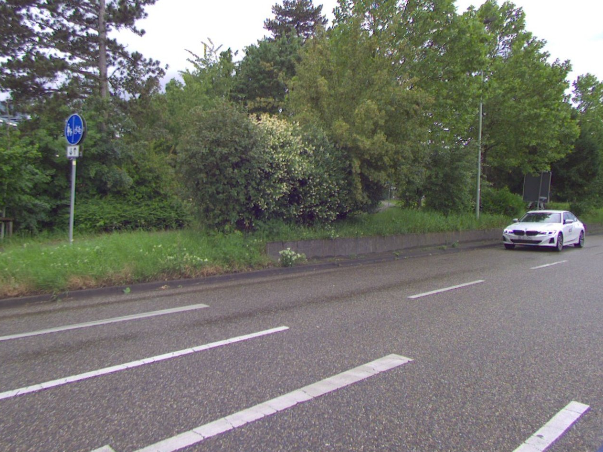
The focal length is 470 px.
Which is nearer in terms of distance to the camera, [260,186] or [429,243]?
[260,186]

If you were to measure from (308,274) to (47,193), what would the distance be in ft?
37.5

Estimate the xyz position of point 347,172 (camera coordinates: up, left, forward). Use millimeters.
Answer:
(1498, -1295, 13737)

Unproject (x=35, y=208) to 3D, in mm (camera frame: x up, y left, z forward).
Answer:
(564, 9323, 15693)

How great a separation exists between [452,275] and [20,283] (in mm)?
8554

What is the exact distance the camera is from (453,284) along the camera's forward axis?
9.63 meters

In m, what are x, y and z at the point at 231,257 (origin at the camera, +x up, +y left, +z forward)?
(-0.63, 1.48, 9.98)

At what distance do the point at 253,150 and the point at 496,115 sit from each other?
18906 mm

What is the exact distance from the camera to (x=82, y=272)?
7.68 meters

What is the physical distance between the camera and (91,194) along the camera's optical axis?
17144mm

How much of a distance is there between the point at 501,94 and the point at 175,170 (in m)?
17.1

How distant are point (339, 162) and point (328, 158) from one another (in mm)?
425

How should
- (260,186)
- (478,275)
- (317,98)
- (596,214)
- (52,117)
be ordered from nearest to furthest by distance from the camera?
1. (478,275)
2. (260,186)
3. (317,98)
4. (52,117)
5. (596,214)

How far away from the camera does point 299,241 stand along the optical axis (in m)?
12.0

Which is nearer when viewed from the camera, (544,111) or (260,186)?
(260,186)

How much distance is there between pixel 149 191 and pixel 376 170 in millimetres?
9627

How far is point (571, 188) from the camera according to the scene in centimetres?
3221

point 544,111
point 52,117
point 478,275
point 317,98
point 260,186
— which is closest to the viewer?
point 478,275

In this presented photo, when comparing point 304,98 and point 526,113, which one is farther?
point 526,113

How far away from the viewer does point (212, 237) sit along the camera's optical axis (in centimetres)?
1072

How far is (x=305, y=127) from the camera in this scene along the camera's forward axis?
49.0 ft

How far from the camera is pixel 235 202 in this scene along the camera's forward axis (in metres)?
11.4

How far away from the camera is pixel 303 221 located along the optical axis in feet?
45.7
